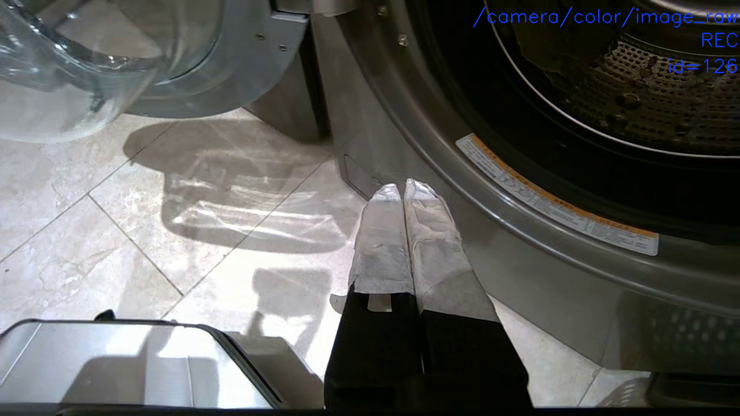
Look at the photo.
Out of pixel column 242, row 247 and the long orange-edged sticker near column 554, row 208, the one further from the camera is pixel column 242, row 247.
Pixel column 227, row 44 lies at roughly 14.5 inches from the camera.
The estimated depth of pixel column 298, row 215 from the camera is 31.2 inches.
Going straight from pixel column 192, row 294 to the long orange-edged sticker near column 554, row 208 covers 26.0 inches.
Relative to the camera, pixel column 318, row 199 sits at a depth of 31.7 inches.
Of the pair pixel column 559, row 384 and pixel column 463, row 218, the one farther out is pixel column 559, row 384.
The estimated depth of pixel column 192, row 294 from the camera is 28.6 inches.
